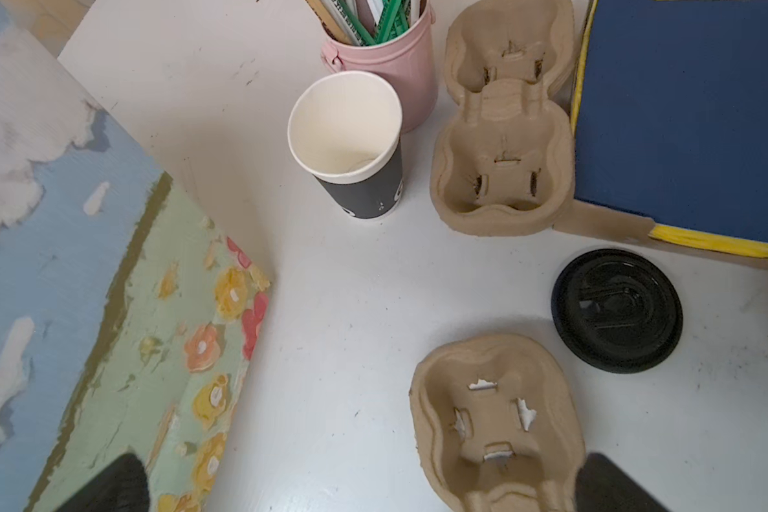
### Suppose the image were accidentally flipped horizontally. Would the round black lid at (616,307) then show up to the left or right of the cup?
A. right
B. left
B

### To crop this photo so the cup stays in but the round black lid is cut off, which side should I trim from, left or right?
A. left
B. right
B

